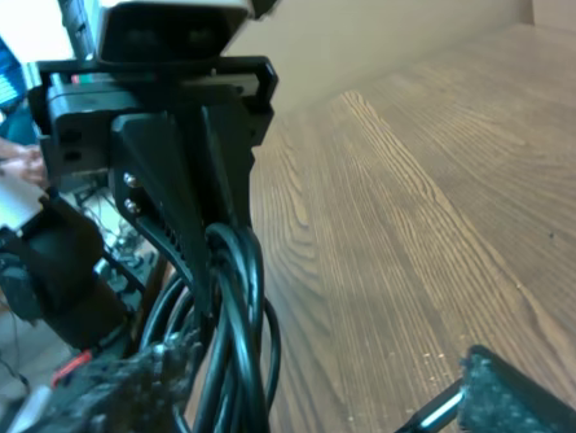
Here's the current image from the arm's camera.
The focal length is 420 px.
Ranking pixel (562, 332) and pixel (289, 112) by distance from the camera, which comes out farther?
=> pixel (289, 112)
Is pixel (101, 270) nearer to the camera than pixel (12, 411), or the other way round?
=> pixel (101, 270)
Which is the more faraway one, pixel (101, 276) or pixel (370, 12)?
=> pixel (370, 12)
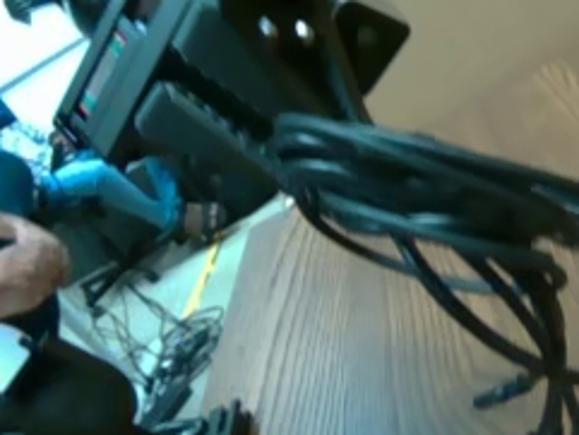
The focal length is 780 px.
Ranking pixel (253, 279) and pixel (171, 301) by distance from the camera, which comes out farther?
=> pixel (171, 301)
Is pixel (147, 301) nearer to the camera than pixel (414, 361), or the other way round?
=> pixel (414, 361)
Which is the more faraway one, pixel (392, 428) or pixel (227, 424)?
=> pixel (227, 424)
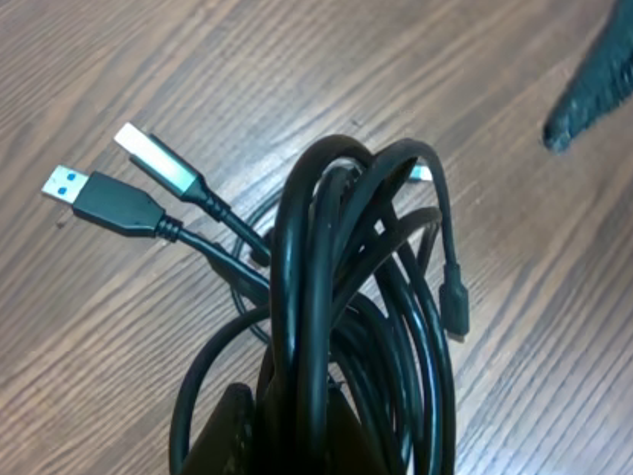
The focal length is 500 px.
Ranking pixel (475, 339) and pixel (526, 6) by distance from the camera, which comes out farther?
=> pixel (526, 6)
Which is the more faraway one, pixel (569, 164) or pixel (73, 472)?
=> pixel (569, 164)
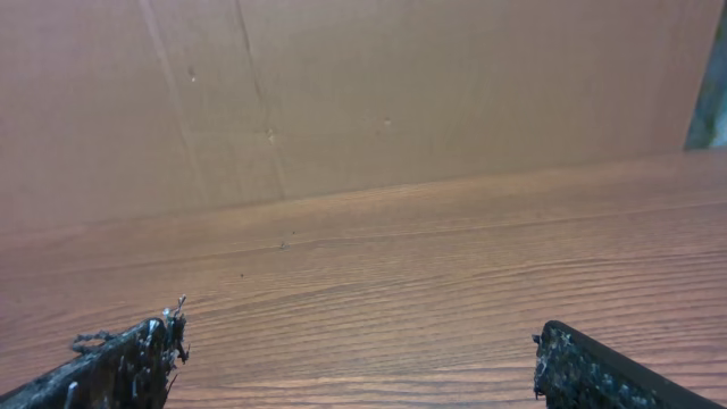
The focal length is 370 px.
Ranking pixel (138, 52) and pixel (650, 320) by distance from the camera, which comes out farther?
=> pixel (138, 52)
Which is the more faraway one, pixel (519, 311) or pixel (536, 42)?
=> pixel (536, 42)
